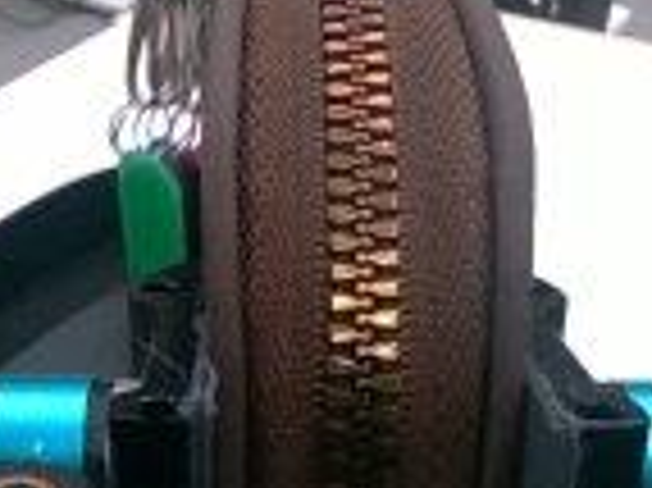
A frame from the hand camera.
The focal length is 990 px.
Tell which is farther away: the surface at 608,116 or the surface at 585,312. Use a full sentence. Between the surface at 608,116 and the surface at 585,312, the one lying at greater depth is the surface at 608,116.
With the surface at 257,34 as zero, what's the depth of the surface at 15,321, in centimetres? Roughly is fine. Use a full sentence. From the camera, the surface at 15,321 is more distant than the surface at 257,34 by 21 centimetres.
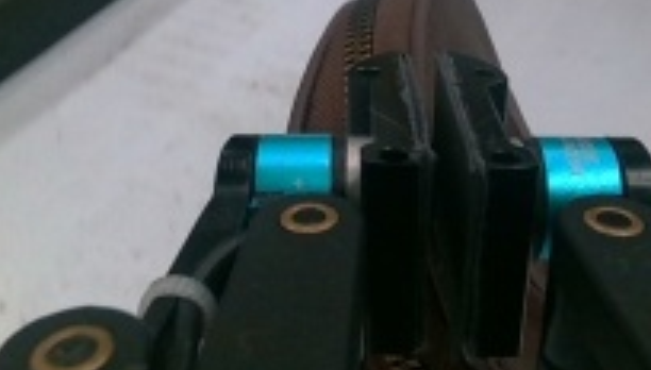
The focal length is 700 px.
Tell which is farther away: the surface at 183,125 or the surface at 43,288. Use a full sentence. Between the surface at 183,125 and the surface at 43,288, the one lying at greater depth is the surface at 183,125.
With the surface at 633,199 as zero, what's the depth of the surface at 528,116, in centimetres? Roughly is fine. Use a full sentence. From the camera, the surface at 528,116 is more distant than the surface at 633,199 by 16 centimetres.
